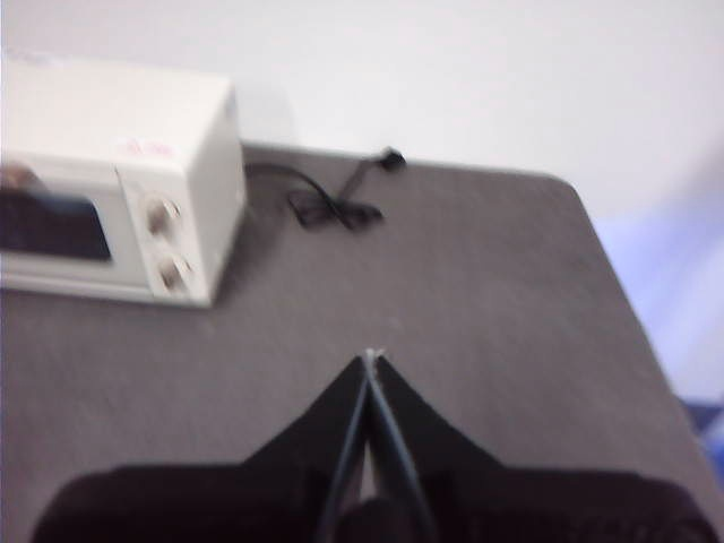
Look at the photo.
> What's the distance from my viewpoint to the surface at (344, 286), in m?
approx. 0.676 m
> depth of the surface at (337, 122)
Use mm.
approx. 871 mm
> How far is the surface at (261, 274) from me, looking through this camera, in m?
approx. 0.673 m
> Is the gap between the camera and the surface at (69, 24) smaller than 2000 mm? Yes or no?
yes
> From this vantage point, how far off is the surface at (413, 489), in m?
approx. 0.077 m
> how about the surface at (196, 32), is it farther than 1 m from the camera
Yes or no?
no
